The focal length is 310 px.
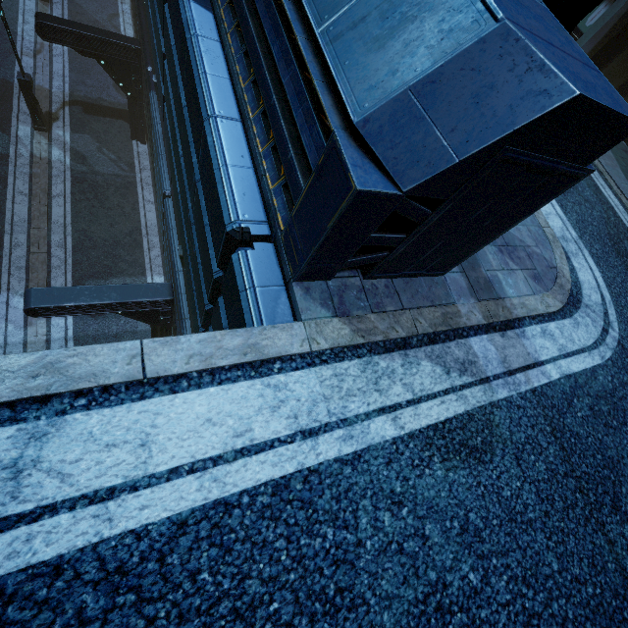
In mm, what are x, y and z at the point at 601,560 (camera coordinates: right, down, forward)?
(2764, 2369, 3014)

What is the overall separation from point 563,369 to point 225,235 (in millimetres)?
4464

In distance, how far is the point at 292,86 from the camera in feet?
8.66

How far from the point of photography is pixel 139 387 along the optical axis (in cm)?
209

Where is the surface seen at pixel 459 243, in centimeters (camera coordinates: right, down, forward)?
(142, -69, 307)

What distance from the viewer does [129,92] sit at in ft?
49.8

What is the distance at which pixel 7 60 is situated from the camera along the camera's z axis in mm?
16312

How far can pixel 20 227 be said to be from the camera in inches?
525

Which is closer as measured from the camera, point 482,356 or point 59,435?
point 59,435

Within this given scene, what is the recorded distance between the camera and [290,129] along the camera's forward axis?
9.28 feet

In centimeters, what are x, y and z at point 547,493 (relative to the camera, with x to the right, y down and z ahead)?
(229, 176, 308)

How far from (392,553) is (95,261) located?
52.9 feet

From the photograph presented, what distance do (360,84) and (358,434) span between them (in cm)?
253

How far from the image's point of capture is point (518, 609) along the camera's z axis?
248 centimetres

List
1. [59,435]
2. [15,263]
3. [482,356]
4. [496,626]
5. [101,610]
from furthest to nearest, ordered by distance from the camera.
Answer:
[15,263], [482,356], [496,626], [59,435], [101,610]

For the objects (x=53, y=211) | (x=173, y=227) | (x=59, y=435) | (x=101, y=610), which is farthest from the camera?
(x=53, y=211)

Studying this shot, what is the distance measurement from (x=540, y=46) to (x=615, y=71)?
16.0 metres

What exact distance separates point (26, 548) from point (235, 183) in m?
3.17

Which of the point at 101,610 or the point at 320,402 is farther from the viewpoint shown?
the point at 320,402

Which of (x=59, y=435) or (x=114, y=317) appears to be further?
(x=114, y=317)

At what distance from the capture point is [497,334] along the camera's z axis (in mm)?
3832

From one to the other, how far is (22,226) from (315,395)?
17.1 metres

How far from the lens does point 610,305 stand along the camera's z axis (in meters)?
5.32
